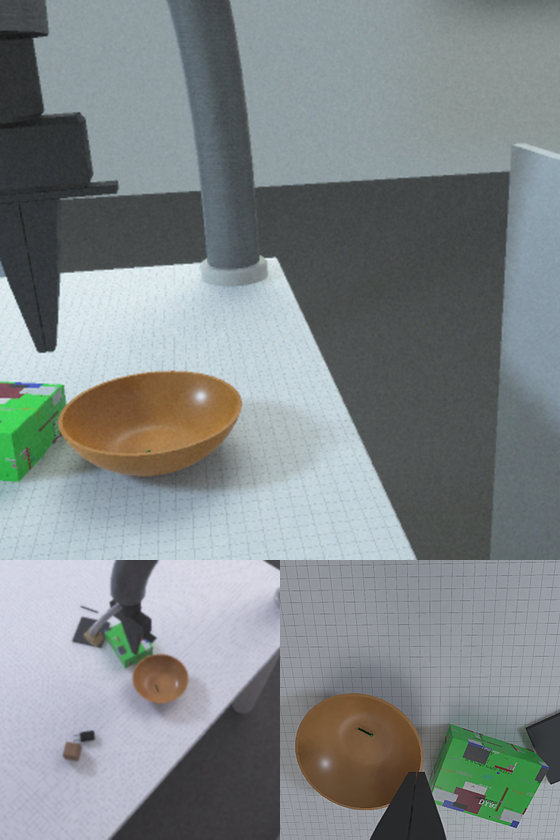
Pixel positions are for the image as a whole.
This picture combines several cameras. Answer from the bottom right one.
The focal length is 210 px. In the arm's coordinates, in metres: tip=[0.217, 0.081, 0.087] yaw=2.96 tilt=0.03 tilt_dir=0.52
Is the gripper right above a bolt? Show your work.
Bolt: pixel (366, 732)
Spot straight below the gripper: (424, 729)
Offset right in the picture ≈ -0.069 m
Offset up in the picture ≈ -0.002 m
Picture right, in the arm's axes = (cos(yaw), sin(yaw)) = (cos(2.96), sin(2.96)) = (-0.984, 0.181)
Picture up, in the arm's axes = (-sin(yaw), cos(yaw)) = (-0.181, -0.984)
Move = offset right × picture right + offset up × picture up = -0.069 × (-0.984, 0.181) + (-0.002) × (-0.181, -0.984) = (0.068, -0.011) m
New position = tip + move = (0.217, 0.081) + (0.068, -0.011) = (0.285, 0.070) m
Length of the move = √(0.068² + (-0.011)²) = 0.069 m
Lined up (within 0.02 m)? 0.069 ≥ 0.02, so no
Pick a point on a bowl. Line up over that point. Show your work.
Bowl: pixel (357, 754)
Spot straight below the gripper: (424, 729)
Offset right in the picture ≈ -0.083 m
Offset up in the picture ≈ -0.034 m
Picture right, in the arm's axes = (cos(yaw), sin(yaw)) = (cos(2.96), sin(2.96)) = (-0.984, 0.181)
Picture up, in the arm's axes = (-sin(yaw), cos(yaw)) = (-0.181, -0.984)
Move = offset right × picture right + offset up × picture up = -0.083 × (-0.984, 0.181) + (-0.034) × (-0.181, -0.984) = (0.088, 0.018) m
New position = tip + move = (0.217, 0.081) + (0.088, 0.018) = (0.305, 0.099) m
Length of the move = √(0.088² + 0.018²) = 0.090 m
Already lined up (within 0.02 m)? 0.090 ≥ 0.02, so no
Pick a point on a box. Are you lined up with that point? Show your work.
Box: pixel (486, 776)
Spot straight below the gripper: (424, 729)
Offset right in the picture ≈ 0.070 m
Offset up in the picture ≈ -0.038 m
Picture right, in the arm's axes = (cos(yaw), sin(yaw)) = (cos(2.96), sin(2.96)) = (-0.984, 0.181)
Picture up, in the arm's axes = (-sin(yaw), cos(yaw)) = (-0.181, -0.984)
Move = offset right × picture right + offset up × picture up = 0.070 × (-0.984, 0.181) + (-0.038) × (-0.181, -0.984) = (-0.062, 0.050) m
New position = tip + move = (0.217, 0.081) + (-0.062, 0.050) = (0.155, 0.131) m
Length of the move = √((-0.062)² + 0.050²) = 0.080 m
Lined up (within 0.02 m)? 0.080 ≥ 0.02, so no
